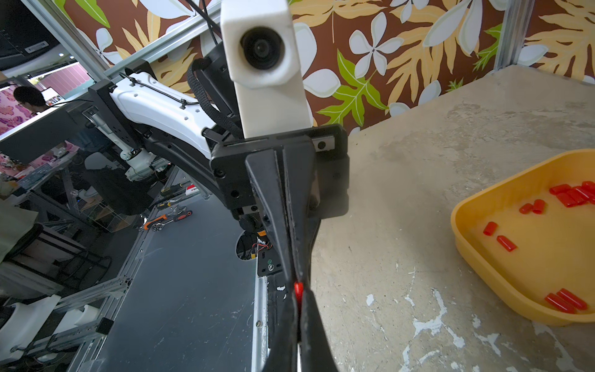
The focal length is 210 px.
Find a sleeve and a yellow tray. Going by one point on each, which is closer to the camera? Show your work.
Sleeve: pixel (298, 288), depth: about 9.1 cm
Yellow tray: pixel (466, 251), depth: about 29.2 cm
Depths: 9.1 < 29.2
Closer: sleeve
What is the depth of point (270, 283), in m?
0.44
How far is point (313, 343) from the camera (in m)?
0.07
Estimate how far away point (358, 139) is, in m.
0.64
